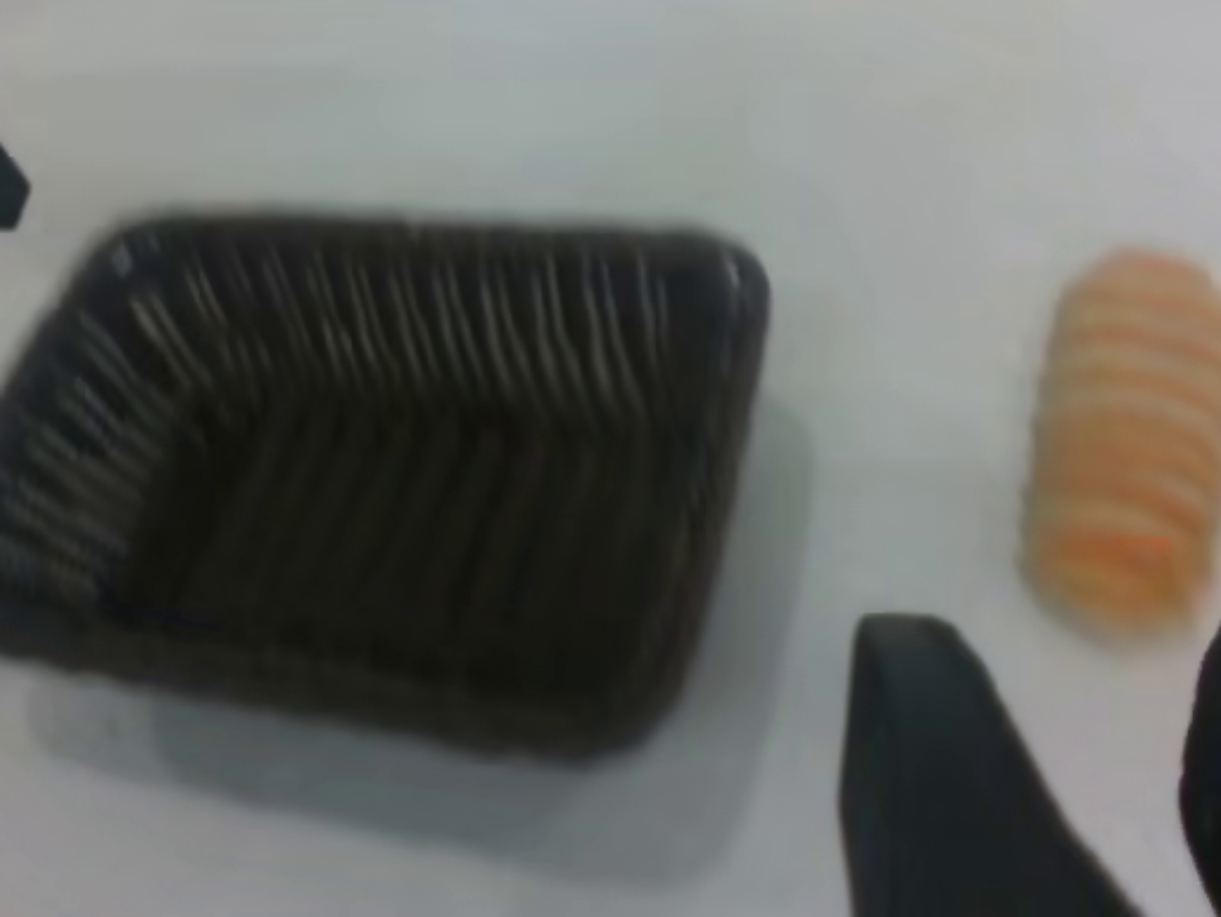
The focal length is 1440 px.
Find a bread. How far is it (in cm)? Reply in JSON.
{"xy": [1134, 464], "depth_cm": 47.4}
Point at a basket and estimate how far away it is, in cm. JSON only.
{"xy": [362, 464], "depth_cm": 61.3}
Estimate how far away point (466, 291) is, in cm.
56.1
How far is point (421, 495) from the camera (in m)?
0.593
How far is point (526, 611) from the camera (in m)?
0.548
